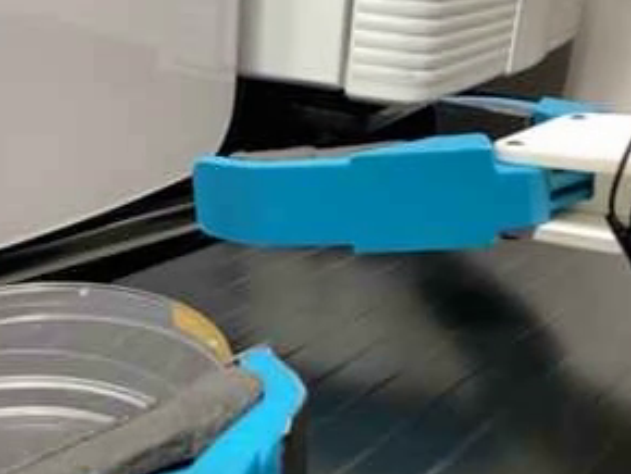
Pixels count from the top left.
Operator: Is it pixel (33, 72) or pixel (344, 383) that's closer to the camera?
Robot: pixel (344, 383)
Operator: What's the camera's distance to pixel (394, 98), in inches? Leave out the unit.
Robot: 17.4
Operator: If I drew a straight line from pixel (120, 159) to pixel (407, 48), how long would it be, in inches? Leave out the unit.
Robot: 5.5
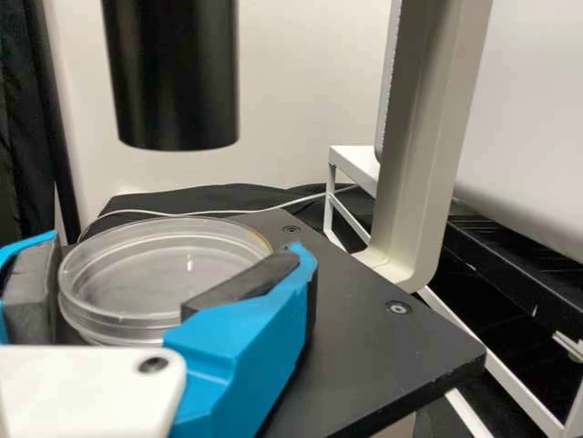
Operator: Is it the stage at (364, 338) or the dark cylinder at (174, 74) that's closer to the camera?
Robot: dark cylinder
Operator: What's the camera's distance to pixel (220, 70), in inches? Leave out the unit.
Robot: 5.3
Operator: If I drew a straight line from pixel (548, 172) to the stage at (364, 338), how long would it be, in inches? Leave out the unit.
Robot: 7.1
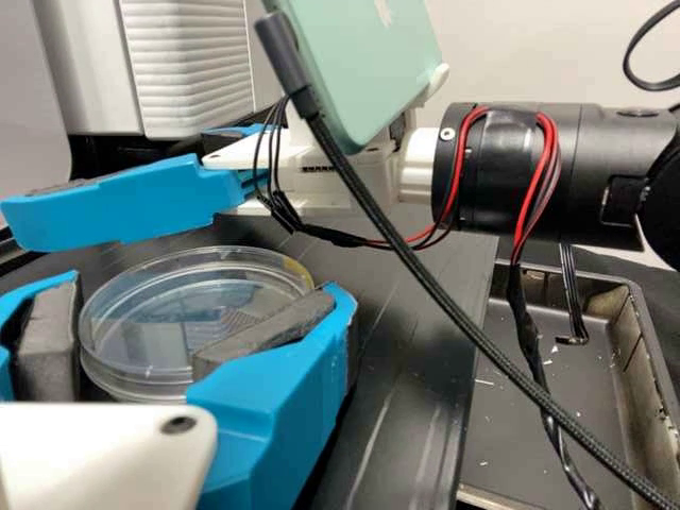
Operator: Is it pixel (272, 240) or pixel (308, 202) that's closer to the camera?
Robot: pixel (308, 202)
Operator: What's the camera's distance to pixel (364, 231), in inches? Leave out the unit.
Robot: 12.2
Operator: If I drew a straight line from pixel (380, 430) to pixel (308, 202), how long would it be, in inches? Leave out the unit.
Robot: 4.1
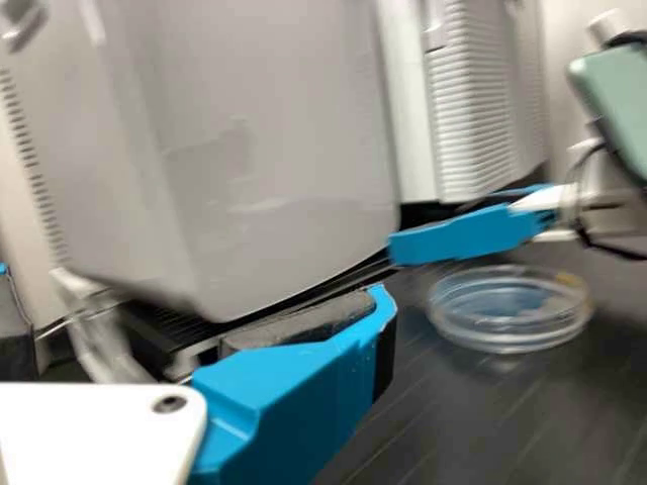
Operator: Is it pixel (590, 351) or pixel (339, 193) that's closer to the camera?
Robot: pixel (590, 351)
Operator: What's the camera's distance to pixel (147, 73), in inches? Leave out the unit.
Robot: 11.3
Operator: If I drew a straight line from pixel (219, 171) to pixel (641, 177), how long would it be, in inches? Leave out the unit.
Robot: 9.7
